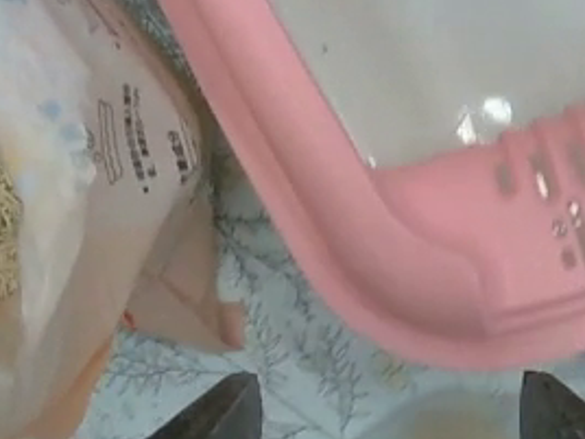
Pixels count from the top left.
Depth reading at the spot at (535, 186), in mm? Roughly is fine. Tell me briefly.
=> Looks like 267mm.
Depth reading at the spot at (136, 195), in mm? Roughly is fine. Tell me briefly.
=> Looks like 263mm.
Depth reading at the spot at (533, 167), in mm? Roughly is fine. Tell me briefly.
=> Looks like 270mm.
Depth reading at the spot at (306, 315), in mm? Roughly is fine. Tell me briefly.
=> Looks like 370mm.
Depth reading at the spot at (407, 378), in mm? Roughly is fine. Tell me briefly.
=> Looks like 360mm.
